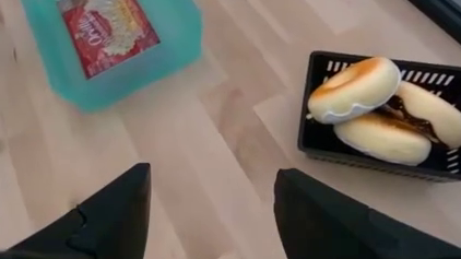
Question: Would shoving the glazed bagel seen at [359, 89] rightward bring it closer to the middle of the picture?
Answer: No

Question: Which way must the camera pan, left or right, for the glazed bagel to leave the frame without ever passing the middle?
Answer: Left

Question: In the picture, is moving to the black basket seen at [457, 82] from the centre a move away from or towards the right edge?
Answer: Towards

